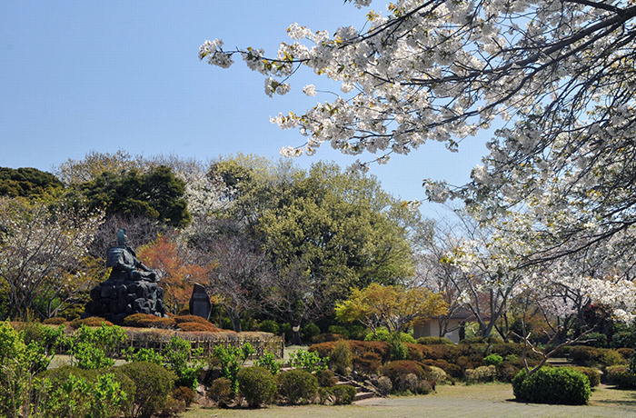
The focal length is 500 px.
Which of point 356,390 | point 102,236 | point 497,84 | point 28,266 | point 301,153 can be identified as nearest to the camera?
point 497,84

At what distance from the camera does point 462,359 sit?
2255cm

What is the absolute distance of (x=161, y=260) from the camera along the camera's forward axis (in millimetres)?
26172

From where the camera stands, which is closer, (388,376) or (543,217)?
(543,217)

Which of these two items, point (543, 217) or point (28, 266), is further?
point (28, 266)

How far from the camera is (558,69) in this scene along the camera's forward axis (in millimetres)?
5887

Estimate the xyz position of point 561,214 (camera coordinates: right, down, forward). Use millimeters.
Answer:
(4895, 119, 10047)

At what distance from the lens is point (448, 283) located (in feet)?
121

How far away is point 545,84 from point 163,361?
31.3 ft

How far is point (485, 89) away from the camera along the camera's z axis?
623 cm

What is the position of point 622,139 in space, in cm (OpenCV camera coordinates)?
(425, -97, 698)

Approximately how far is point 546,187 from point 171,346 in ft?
28.4

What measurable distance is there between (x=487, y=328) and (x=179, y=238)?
1885 cm

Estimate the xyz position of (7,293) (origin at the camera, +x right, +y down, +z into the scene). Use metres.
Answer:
(-12.65, 3.46, 20.41)

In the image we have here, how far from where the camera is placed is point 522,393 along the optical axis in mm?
14797

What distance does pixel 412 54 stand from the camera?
19.6ft

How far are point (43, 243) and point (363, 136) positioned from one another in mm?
17236

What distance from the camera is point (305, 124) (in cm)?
699

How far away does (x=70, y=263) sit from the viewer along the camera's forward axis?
888 inches

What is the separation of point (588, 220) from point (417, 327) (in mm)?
35520

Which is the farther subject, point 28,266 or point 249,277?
point 249,277

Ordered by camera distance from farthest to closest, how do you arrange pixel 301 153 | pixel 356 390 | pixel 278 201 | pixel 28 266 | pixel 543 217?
pixel 278 201 → pixel 28 266 → pixel 356 390 → pixel 543 217 → pixel 301 153

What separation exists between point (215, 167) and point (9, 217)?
16.7m
